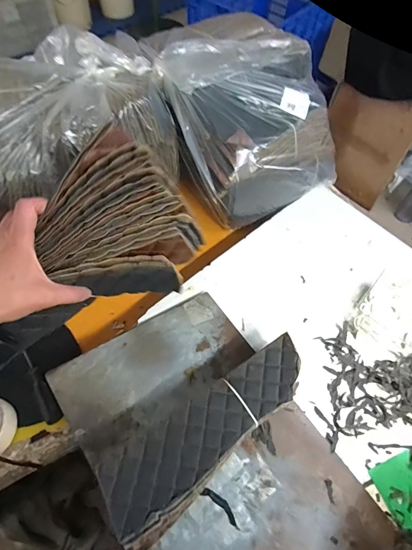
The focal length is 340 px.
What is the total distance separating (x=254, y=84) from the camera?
0.58 meters

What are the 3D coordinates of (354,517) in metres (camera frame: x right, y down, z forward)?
(0.171, 0.279, 0.394)

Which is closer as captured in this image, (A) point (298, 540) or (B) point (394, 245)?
(A) point (298, 540)

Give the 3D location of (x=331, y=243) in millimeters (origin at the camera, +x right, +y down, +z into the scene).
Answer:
(221, -55, 600)

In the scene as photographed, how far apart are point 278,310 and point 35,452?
39.6 centimetres

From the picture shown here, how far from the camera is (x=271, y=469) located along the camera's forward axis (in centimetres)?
41.6

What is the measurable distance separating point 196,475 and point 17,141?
19.19 inches

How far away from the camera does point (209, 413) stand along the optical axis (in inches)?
15.41

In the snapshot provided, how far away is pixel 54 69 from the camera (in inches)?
21.89

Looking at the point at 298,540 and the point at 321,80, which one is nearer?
the point at 298,540

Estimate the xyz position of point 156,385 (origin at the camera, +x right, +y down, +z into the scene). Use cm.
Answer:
(-6.6, 14.7, 45.5)

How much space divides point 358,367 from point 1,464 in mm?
501

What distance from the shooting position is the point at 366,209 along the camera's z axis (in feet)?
5.36

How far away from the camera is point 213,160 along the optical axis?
21.99 inches

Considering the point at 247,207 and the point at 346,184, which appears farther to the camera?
the point at 346,184

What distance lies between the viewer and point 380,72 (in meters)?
1.24

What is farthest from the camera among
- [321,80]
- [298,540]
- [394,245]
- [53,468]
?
[321,80]

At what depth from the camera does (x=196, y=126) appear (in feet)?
1.84

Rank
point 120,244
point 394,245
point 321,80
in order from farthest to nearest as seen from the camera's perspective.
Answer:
point 321,80
point 394,245
point 120,244

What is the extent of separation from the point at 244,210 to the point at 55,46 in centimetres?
42.6

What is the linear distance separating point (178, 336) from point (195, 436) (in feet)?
0.48

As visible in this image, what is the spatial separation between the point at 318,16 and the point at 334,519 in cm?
156.6

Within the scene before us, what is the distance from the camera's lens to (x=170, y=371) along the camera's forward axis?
1.520 feet
